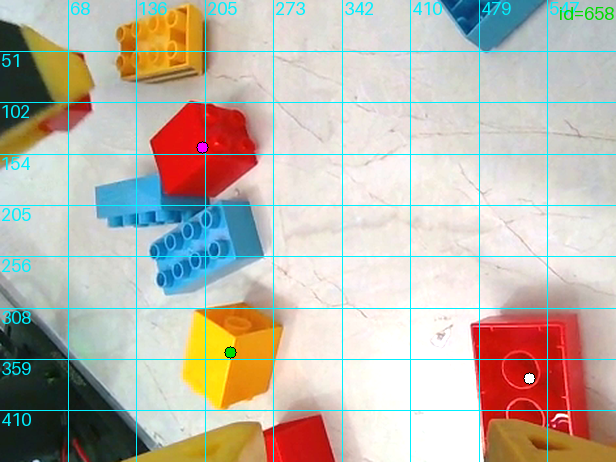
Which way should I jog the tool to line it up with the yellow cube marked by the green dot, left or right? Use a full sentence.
With the gripper as reference, the yellow cube marked by the green dot sits to the left.
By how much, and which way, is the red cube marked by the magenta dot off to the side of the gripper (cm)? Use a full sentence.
I need to move sideways to line up with the red cube marked by the magenta dot, and the move is 7.9 centimeters left.
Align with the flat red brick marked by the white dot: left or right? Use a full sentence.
Aligning the TCP with the flat red brick marked by the white dot requires a shift to the right.
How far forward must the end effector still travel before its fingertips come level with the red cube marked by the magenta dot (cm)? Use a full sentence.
Along the gripper's pointing direction, the red cube marked by the magenta dot lies ahead of the fingertips by 17.1 centimeters.
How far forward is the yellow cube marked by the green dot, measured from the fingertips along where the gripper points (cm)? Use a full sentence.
Along the tool axis, the yellow cube marked by the green dot sits beyond the tool tip by 12.5 centimeters.
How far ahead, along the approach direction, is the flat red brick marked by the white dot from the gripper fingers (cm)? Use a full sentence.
In the pointing direction, the distance still to close between the jaws and the flat red brick marked by the white dot is 6.7 centimeters.
